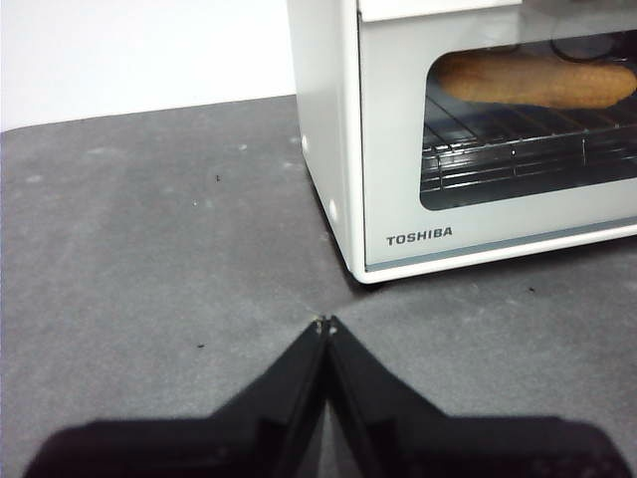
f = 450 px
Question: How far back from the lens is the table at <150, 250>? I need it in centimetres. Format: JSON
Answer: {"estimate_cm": 37.2}

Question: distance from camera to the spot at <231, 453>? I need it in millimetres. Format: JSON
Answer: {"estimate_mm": 52}

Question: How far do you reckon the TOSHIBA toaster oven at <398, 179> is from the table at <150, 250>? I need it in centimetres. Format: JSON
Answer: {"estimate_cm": 22.7}

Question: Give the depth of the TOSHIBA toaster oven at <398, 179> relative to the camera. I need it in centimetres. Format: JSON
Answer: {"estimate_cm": 24.3}

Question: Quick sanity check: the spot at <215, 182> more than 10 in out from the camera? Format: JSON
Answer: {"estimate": true}

